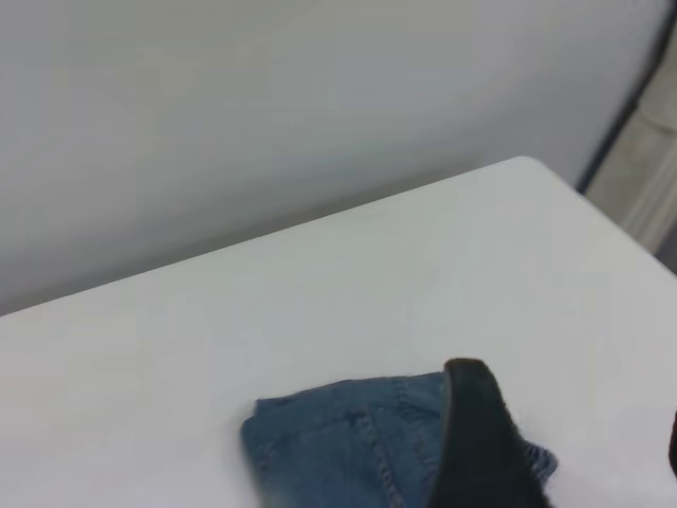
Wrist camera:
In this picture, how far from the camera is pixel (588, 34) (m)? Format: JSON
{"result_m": 1.122}

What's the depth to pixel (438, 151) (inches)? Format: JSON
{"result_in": 43.5}

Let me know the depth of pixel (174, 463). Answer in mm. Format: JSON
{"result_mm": 607}

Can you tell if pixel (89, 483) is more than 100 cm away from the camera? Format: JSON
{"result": false}

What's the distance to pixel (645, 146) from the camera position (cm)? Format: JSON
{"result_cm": 141.4}

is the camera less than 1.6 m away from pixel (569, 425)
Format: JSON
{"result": true}

